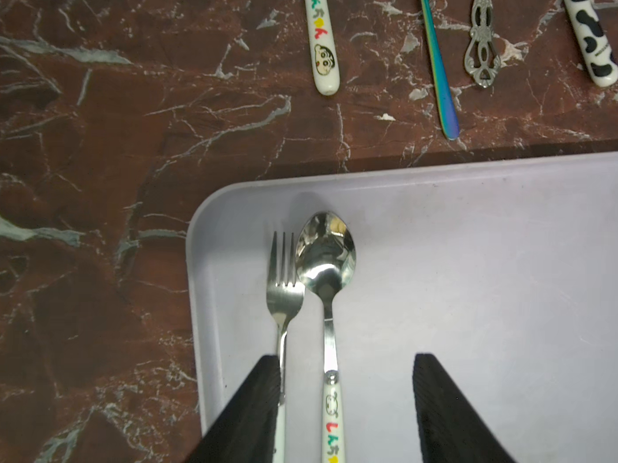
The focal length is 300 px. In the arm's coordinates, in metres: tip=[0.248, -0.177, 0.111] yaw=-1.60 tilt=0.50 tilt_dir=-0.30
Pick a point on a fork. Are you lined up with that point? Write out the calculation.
Fork: pixel (286, 292)
Where the gripper would land: (326, 287)
Offset right in the picture ≈ -0.025 m
Offset up in the picture ≈ -0.004 m
Picture right, in the arm's axes = (cos(yaw), sin(yaw)) = (cos(-1.60), sin(-1.60)) = (-0.029, -1.000)
Picture up, in the arm's axes = (-sin(yaw), cos(yaw)) = (1.000, -0.029)
Move = offset right × picture right + offset up × picture up = -0.025 × (-0.029, -1.000) + (-0.004) × (1.000, -0.029) = (-0.003, 0.025) m
Goal = tip + move = (0.248, -0.177) + (-0.003, 0.025) = (0.245, -0.152) m
Length of the move = √((-0.003)² + 0.025²) = 0.025 m
Lined up (within 0.02 m)? 0.025 ≥ 0.02, so no
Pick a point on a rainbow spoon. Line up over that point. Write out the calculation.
Rainbow spoon: pixel (439, 75)
Where the gripper would land: (326, 287)
Offset right in the picture ≈ 0.076 m
Offset up in the picture ≈ 0.127 m
Picture right, in the arm's axes = (cos(yaw), sin(yaw)) = (cos(-1.60), sin(-1.60)) = (-0.029, -1.000)
Picture up, in the arm's axes = (-sin(yaw), cos(yaw)) = (1.000, -0.029)
Move = offset right × picture right + offset up × picture up = 0.076 × (-0.029, -1.000) + 0.127 × (1.000, -0.029) = (0.125, -0.080) m
Goal = tip + move = (0.248, -0.177) + (0.125, -0.080) = (0.373, -0.257) m
Length of the move = √(0.125² + (-0.080)²) = 0.148 m
Lined up already (within 0.02 m)? 0.148 ≥ 0.02, so no
